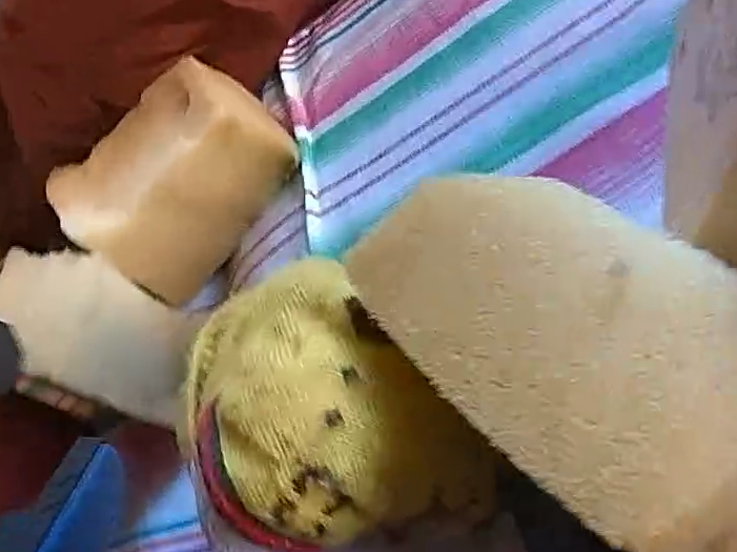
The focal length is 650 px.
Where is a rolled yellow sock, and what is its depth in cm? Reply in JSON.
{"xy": [319, 431], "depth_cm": 9.6}
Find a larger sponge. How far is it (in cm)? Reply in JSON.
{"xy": [614, 354], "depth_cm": 6.8}
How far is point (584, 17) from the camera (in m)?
0.160
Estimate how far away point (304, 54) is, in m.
0.242
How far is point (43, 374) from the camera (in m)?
0.170
